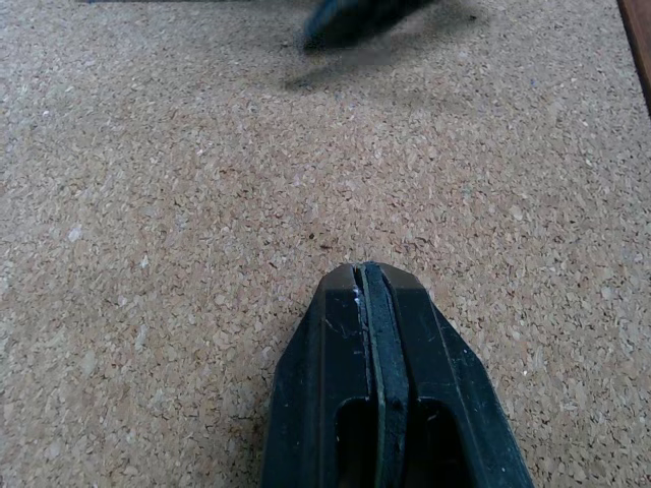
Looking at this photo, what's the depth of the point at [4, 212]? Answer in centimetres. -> It's about 12.1 centimetres away.
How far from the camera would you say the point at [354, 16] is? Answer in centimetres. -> I'd estimate 13.8 centimetres.
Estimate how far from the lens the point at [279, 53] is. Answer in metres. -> It's about 0.147 metres away.
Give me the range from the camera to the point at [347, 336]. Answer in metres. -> About 0.066 metres from the camera.
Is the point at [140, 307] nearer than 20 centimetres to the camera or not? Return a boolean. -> True
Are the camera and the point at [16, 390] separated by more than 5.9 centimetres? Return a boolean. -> True
